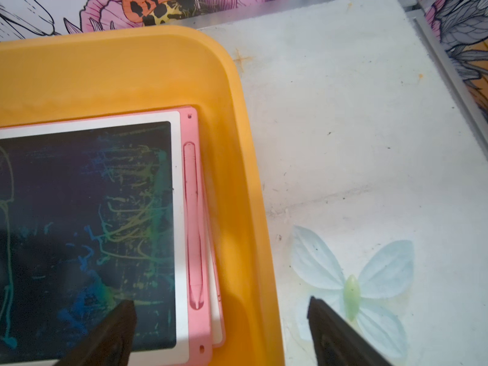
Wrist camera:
What distance along the pointing axis separates the jaws from the tablet at (x=66, y=224)? Reply in plain English.
The forward distance from the fingertips along the approach axis to the tablet at (x=66, y=224) is 7.6cm.
How far should you strafe to line up with the tablet at (x=66, y=224)? Reply in plain English.
The TCP must translate sideways to align with the tablet at (x=66, y=224), by 13.0cm left.
